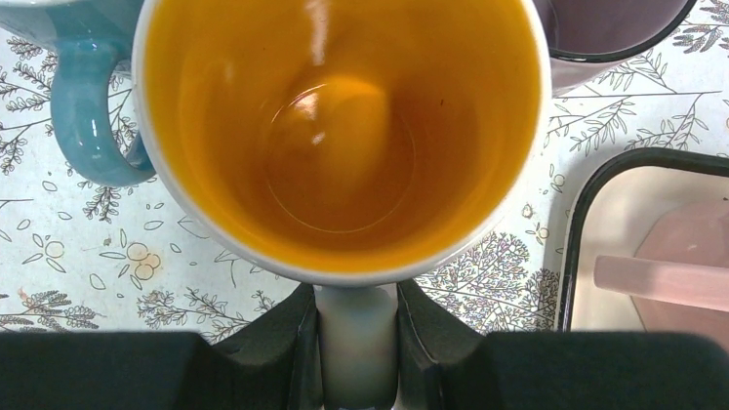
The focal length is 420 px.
Q: Hey, if someone wanted to slide the handle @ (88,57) so it lines up with the gripper, would they push it right or left in the photo?
A: right
Q: Would moving the gripper ahead by 11mm carry its fingertips past the mug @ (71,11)?
A: no
Q: gripper needs to line up with the mug. which way should it move sideways, left or right?
A: left
